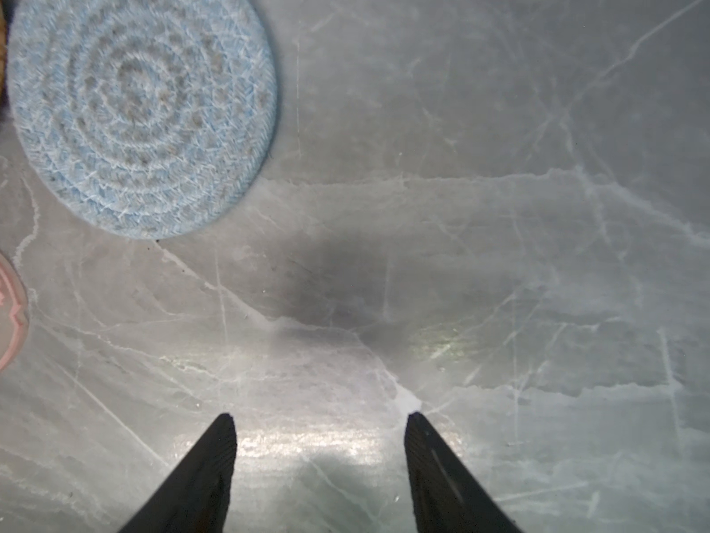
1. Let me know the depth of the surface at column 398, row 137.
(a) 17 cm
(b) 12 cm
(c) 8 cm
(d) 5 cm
b
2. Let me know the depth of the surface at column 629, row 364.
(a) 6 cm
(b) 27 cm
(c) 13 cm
c
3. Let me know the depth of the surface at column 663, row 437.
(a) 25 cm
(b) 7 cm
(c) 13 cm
c
